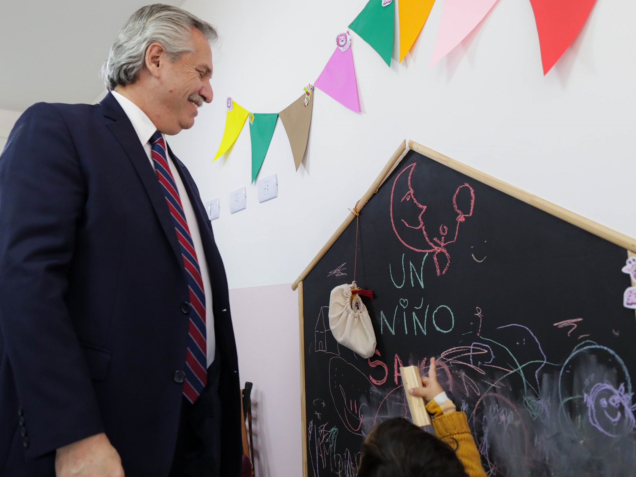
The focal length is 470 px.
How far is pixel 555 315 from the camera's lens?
109 cm

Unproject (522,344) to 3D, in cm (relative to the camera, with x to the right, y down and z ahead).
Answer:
(49, 25, 113)

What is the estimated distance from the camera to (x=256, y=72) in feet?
7.32

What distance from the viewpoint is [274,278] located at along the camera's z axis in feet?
6.72

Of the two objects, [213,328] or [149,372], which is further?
[213,328]

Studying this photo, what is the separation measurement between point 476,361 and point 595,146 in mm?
582

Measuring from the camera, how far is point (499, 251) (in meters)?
1.20

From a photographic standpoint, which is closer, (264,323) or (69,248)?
(69,248)

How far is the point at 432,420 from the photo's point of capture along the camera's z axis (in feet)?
3.89

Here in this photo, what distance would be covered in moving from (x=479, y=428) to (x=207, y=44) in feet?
3.85

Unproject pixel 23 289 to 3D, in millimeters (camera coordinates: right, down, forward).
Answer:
(-432, 75, 692)

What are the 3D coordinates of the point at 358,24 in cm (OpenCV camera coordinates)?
(14, -73, 162)

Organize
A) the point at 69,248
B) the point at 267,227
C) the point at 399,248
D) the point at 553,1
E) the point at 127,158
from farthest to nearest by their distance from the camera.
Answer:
the point at 267,227 > the point at 399,248 > the point at 553,1 > the point at 127,158 > the point at 69,248

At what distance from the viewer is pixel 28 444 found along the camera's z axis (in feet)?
2.22

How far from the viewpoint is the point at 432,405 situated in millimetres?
1211

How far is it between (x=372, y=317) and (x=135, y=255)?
86 cm

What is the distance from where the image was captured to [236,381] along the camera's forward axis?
1025 millimetres

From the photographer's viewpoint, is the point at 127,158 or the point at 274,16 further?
the point at 274,16

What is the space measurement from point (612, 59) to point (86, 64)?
11.9 feet

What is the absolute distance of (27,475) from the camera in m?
0.69

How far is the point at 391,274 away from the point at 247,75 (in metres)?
1.37

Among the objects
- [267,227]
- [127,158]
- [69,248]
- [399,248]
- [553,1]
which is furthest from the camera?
[267,227]

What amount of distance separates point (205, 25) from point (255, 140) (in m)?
0.98
